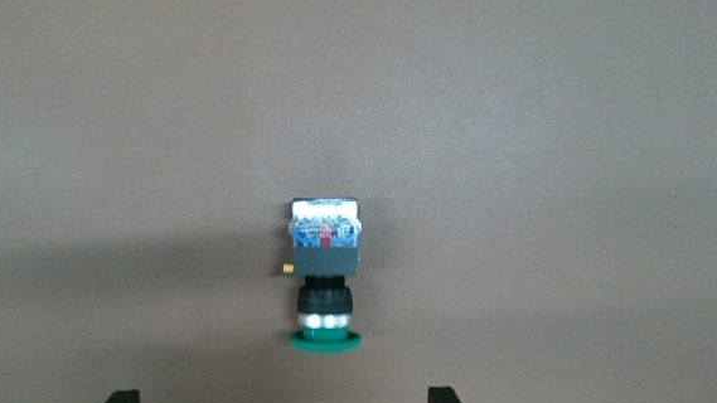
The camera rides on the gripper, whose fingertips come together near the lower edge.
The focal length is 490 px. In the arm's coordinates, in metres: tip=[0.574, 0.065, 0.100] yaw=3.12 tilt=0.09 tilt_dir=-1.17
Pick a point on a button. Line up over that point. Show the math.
Button: pixel (324, 281)
Going straight down, the gripper lands at: (301, 329)
Offset right in the picture ≈ 0.012 m
Offset up in the picture ≈ 0.025 m
Picture right, in the arm's axes = (cos(yaw), sin(yaw)) = (cos(3.12), sin(3.12)) = (-1.000, 0.022)
Picture up, in the arm's axes = (-sin(yaw), cos(yaw)) = (-0.022, -1.000)
Move = offset right * picture right + offset up * picture up = 0.012 * (-1.000, 0.022) + 0.025 * (-0.022, -1.000) = (-0.013, -0.025) m
Goal = tip + move = (0.574, 0.065) + (-0.013, -0.025) = (0.561, 0.040) m
Length of the move = sqrt((-0.013)^2 + (-0.025)^2) = 0.028 m
Lined up before the move (within 0.02 m)? 0.028 >= 0.02, so no
